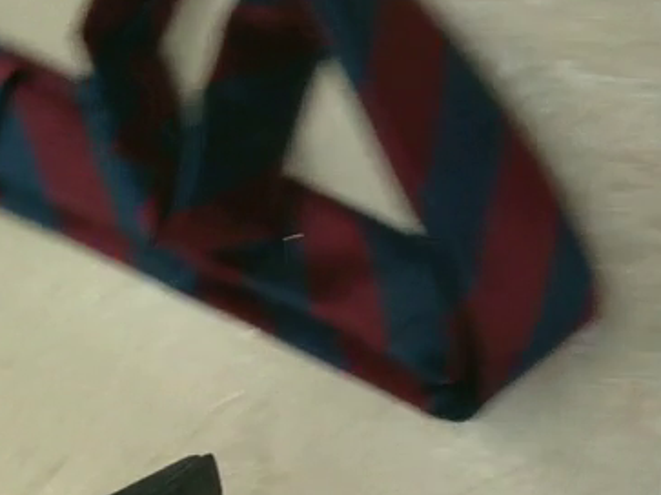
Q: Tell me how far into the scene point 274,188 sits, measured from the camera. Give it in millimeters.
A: About 257 millimetres.
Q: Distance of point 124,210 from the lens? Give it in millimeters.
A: That's 273 millimetres.
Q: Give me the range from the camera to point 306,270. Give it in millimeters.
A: Its depth is about 253 millimetres.
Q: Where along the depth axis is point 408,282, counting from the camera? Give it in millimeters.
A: Approximately 243 millimetres.
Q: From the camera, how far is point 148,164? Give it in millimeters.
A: Point 148,164 sits about 256 millimetres away.
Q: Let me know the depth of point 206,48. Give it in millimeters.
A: It's roughly 276 millimetres from the lens.
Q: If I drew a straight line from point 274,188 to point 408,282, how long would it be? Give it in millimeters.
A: It comes to 53 millimetres.
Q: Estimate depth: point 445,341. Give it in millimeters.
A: Close to 233 millimetres.
